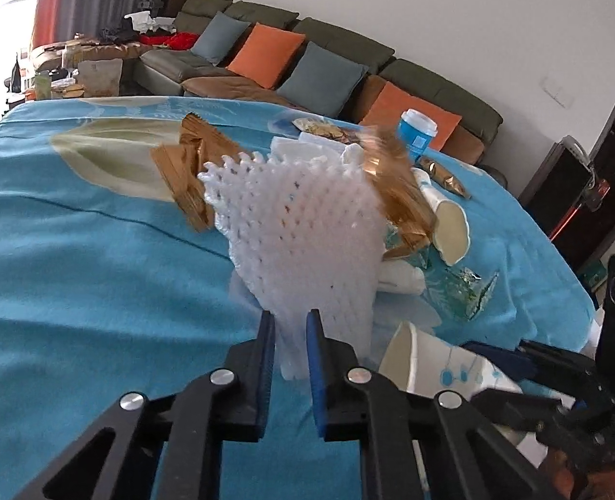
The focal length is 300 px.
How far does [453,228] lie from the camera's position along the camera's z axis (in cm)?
22.0

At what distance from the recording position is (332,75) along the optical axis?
4.114 feet

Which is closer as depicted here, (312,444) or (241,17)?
(312,444)

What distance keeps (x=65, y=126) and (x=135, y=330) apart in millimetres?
215

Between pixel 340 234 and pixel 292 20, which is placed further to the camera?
pixel 292 20

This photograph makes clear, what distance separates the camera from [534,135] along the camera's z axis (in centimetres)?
108.0

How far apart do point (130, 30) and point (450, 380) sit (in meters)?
2.65

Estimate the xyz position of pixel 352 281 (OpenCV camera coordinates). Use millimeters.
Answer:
(20, 14, 133)

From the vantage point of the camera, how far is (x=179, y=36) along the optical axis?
5.316ft

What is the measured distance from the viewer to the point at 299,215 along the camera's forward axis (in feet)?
0.42

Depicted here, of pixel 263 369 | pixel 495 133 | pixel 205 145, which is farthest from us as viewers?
pixel 495 133

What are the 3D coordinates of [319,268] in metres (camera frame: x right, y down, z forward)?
(0.005, 0.008, 0.129)

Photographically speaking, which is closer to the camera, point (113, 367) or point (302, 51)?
point (113, 367)

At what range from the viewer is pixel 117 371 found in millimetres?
93

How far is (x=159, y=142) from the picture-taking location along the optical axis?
21.1 centimetres

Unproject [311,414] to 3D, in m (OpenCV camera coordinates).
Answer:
(0.003, 0.070, 0.114)

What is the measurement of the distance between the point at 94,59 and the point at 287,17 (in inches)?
50.10

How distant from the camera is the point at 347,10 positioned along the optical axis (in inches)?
52.79

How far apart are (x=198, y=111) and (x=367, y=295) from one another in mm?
259

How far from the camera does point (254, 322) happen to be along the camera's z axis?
13.6 cm

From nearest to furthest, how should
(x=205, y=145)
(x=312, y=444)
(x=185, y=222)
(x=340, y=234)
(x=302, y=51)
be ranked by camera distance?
(x=312, y=444) < (x=340, y=234) < (x=185, y=222) < (x=205, y=145) < (x=302, y=51)

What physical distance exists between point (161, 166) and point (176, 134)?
8.7cm

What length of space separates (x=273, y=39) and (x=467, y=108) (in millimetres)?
1077
